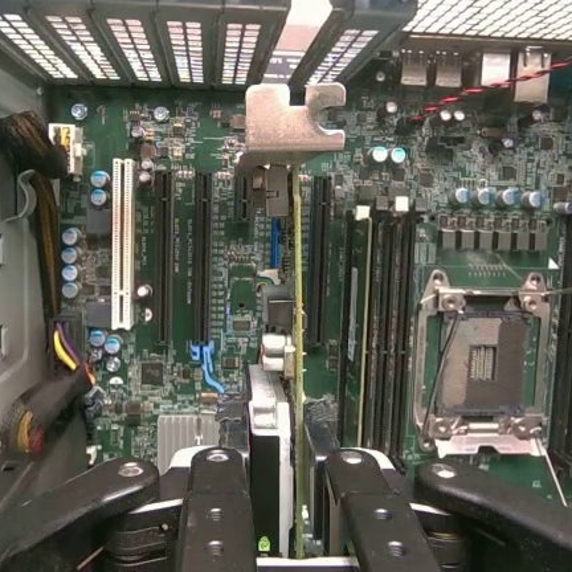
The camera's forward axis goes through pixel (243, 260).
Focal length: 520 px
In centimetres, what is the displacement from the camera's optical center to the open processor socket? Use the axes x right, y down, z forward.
(13.2, 5.5, 28.9)
